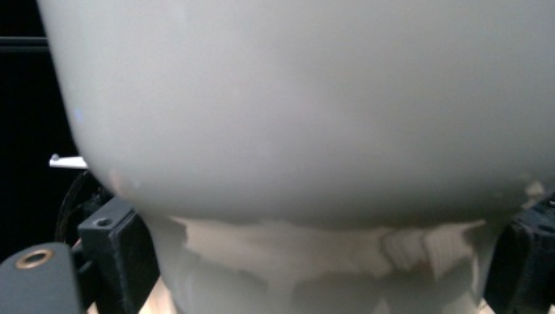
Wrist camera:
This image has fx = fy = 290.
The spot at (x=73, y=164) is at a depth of 32.1 centimetres.
